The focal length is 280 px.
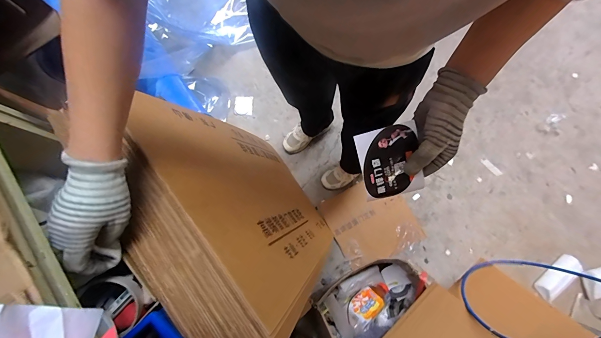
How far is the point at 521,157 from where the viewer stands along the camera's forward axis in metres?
1.28

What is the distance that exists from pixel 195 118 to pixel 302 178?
2.254 ft

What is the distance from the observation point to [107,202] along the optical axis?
319 millimetres

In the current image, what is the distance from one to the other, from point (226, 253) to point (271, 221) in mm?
218

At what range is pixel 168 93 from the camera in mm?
1047

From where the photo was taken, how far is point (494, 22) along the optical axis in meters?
0.34

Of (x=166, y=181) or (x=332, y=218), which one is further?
(x=332, y=218)

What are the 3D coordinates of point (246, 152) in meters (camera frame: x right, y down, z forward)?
(-0.159, -0.049, 0.833)

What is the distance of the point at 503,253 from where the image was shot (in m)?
1.18

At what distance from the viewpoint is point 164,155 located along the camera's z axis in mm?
464

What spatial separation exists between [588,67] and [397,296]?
55.79 inches

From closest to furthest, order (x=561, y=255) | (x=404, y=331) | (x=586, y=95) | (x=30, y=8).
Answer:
(x=30, y=8) → (x=404, y=331) → (x=561, y=255) → (x=586, y=95)

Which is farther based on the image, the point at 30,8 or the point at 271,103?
the point at 271,103

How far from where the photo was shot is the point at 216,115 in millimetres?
1349

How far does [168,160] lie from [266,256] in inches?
9.02

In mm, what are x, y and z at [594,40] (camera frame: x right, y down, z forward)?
(1424, -623, 1369)

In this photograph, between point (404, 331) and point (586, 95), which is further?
point (586, 95)

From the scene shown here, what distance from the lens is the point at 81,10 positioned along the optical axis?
0.871 ft

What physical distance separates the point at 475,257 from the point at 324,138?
0.82m

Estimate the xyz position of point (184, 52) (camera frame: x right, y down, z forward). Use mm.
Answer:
(-537, -544, 1313)

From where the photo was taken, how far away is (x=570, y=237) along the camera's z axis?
3.938 feet

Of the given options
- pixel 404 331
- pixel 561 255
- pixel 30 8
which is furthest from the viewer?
pixel 561 255

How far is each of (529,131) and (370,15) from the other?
1.37 meters
